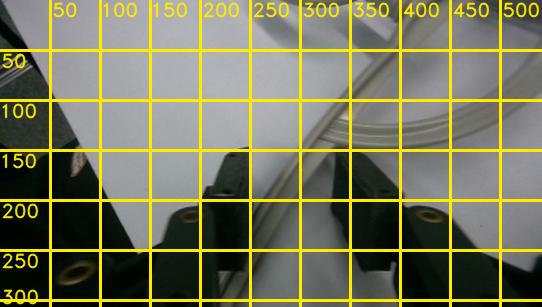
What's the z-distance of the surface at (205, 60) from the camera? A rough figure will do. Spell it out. fourteen centimetres
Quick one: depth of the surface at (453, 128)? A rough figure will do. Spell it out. eight centimetres
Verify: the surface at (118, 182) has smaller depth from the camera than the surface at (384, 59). no
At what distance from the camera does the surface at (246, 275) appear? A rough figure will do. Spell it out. ten centimetres
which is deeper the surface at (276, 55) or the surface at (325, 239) the surface at (276, 55)
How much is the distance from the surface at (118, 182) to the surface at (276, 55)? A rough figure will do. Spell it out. nine centimetres
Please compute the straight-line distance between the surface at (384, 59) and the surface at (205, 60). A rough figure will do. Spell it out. nine centimetres
